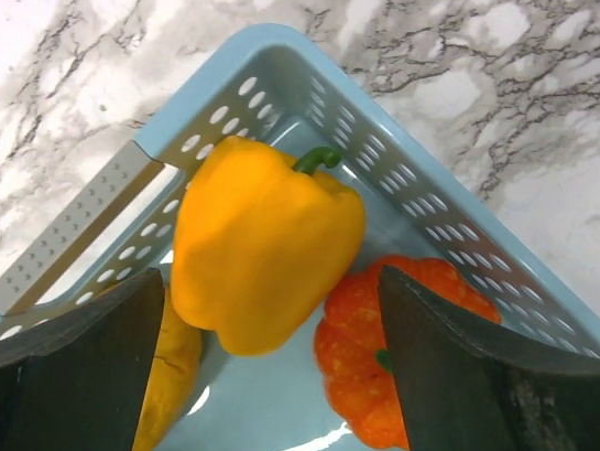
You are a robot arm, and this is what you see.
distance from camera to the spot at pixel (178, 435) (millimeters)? around 227 millimeters
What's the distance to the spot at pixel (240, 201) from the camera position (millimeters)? around 156 millimeters
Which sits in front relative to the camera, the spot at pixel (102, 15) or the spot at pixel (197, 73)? the spot at pixel (197, 73)
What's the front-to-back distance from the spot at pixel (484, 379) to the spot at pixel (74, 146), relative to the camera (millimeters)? around 165 millimeters
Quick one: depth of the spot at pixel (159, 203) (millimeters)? around 181 millimeters
